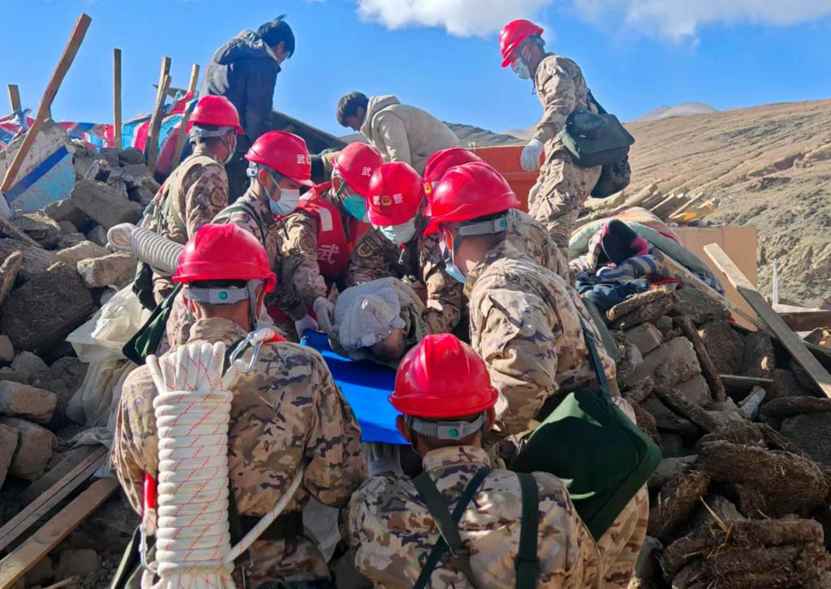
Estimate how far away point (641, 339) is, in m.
4.98
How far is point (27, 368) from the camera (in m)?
5.05
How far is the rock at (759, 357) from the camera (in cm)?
550.0
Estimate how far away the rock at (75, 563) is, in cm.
367.6
